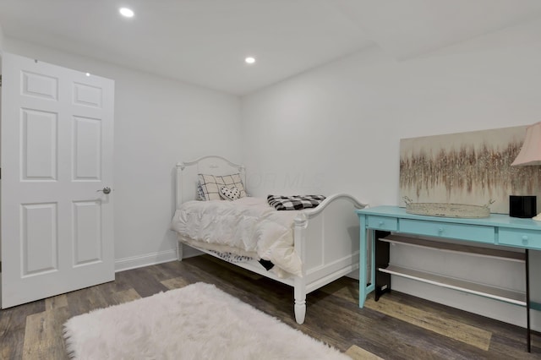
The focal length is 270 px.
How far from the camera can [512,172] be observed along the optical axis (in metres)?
1.92

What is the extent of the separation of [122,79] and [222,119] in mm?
1417

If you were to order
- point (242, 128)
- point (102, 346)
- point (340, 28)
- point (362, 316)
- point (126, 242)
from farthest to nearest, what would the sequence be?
point (242, 128) > point (126, 242) > point (340, 28) > point (362, 316) > point (102, 346)

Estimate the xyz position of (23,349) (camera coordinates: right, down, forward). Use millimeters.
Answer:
(-1506, 1032, 1632)

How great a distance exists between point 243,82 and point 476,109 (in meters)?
2.66

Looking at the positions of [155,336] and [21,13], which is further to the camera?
[21,13]

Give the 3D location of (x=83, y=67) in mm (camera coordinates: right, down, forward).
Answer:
(-2022, -1218, 2893)

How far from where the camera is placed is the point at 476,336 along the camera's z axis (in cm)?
176

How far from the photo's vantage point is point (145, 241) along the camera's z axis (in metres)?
3.31

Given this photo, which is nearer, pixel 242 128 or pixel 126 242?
pixel 126 242

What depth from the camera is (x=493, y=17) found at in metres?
1.87

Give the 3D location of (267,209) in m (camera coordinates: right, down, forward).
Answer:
(-0.03, 0.26, 2.38)

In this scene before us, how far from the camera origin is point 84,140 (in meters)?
2.62

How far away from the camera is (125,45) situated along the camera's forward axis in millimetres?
2670

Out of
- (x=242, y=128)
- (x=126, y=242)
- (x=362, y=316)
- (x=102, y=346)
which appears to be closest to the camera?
(x=102, y=346)

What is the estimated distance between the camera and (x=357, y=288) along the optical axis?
2.58 metres

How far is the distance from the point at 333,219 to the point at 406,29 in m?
1.58

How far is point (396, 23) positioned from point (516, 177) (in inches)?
55.0

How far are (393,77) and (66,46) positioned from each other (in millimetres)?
3249

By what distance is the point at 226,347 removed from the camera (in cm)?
159

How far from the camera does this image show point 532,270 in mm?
1870

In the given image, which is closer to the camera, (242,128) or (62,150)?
(62,150)

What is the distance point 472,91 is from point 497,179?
2.34 ft
